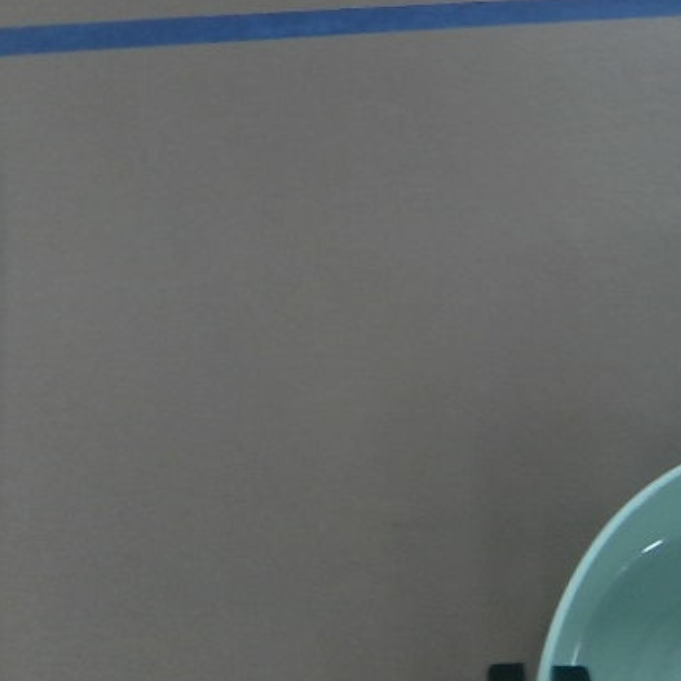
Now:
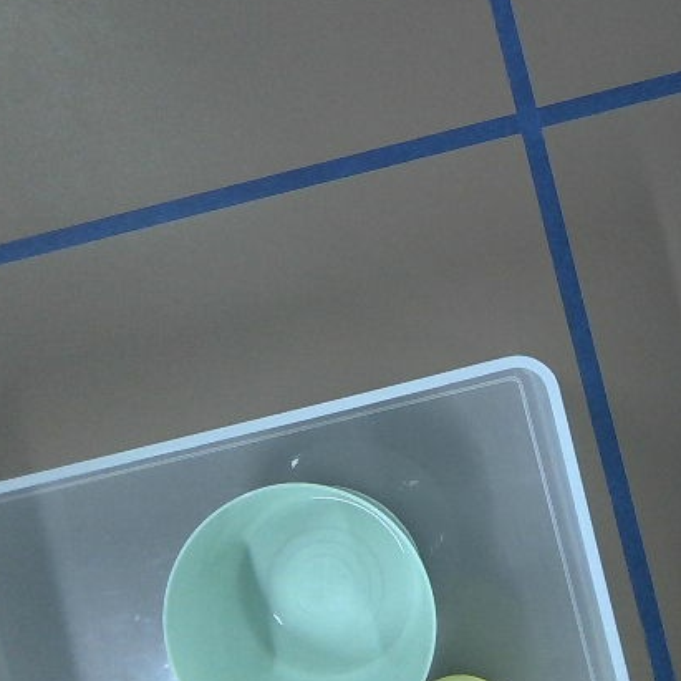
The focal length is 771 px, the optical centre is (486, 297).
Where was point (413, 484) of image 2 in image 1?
out of view
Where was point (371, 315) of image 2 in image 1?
out of view
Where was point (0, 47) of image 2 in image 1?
out of view
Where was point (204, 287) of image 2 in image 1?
out of view
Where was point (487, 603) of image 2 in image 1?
out of view
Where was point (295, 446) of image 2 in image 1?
out of view
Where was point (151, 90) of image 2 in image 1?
out of view
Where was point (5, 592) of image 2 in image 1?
out of view
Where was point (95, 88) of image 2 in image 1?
out of view
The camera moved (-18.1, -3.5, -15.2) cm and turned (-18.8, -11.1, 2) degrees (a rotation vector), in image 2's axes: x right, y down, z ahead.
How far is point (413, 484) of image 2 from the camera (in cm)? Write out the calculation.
Match in image 1: out of view, so can't triangulate
Estimated depth ≈ 37.1 cm
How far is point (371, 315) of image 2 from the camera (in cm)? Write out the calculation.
Match in image 1: out of view, so can't triangulate
Estimated depth ≈ 37.4 cm
